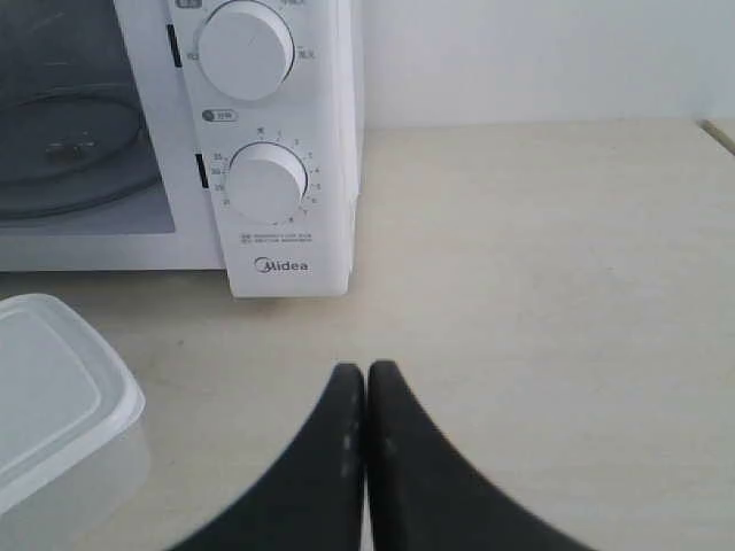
In the tool frame, the up-or-down offset from the tool line to the white plastic container at [75, 459] is 10.0 cm down.
The remaining forward travel before the fingers are even with the white plastic container at [75, 459] is 10.1 cm.
Relative to my fingers, the white plastic container at [75, 459] is on my left.
